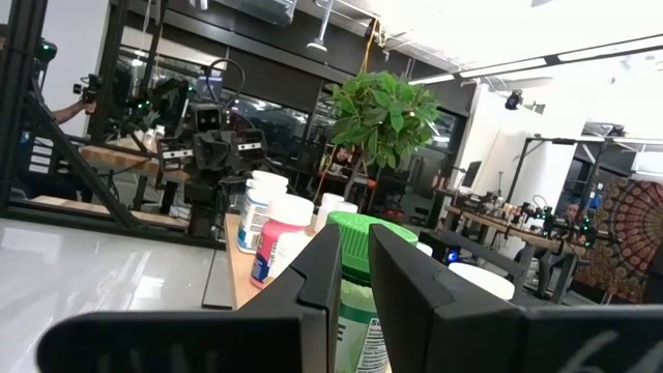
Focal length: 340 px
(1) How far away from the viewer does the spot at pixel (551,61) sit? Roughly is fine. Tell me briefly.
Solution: That's 11 feet.
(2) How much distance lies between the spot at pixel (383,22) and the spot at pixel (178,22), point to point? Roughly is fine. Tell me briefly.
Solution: My estimate is 8 feet.
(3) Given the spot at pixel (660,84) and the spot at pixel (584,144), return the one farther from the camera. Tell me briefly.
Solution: The spot at pixel (584,144) is the farther one.
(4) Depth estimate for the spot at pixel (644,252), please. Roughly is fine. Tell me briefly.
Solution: Maybe 12 feet.
